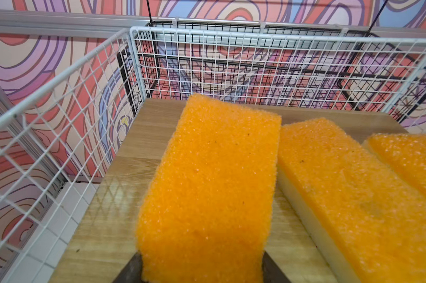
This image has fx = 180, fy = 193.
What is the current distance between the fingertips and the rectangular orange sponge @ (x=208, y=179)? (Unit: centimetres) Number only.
4.0
